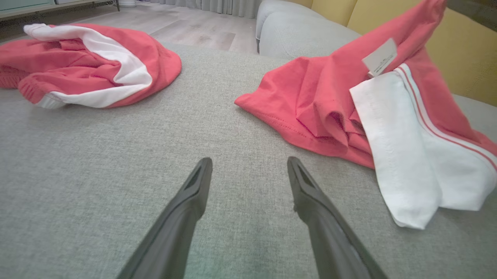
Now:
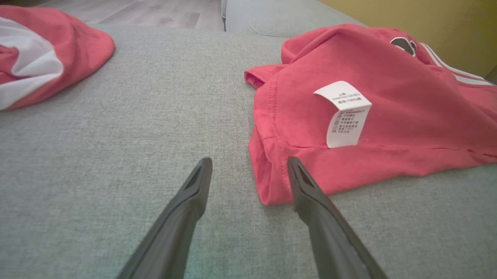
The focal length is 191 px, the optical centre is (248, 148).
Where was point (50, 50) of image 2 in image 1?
[142, 65]
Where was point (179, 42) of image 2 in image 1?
[232, 64]
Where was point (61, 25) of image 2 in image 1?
[149, 46]
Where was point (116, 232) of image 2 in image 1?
hidden
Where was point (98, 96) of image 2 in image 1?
[174, 105]
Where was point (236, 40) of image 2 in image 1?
[279, 65]
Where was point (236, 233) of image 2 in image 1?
[286, 224]
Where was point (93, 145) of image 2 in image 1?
[174, 143]
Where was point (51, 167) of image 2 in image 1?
[143, 156]
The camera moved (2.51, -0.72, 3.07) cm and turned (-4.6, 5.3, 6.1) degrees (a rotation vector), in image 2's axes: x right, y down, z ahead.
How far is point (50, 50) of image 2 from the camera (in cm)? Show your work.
In image 1: (142, 65)
Lens distortion: too large to triangulate
Estimated depth ≈ 14.8 cm
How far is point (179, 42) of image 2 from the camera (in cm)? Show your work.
In image 1: (232, 64)
Lens distortion: small
Without the rotation = (232, 64) rotated by (4.6, -5.3, -6.1) degrees = (203, 47)
Shift in x = 203 − 179 = 24 px
Pixels from centre = 203 − 248 = -45 px
Depth = (focal length × move right − pixels from centre × move ahead) / shift = (191 × 2.51 − (-45) × 3.07) / 24 = (479.41 − (-138.15)) / 24 = 617.56 / 24 = 25.7 cm
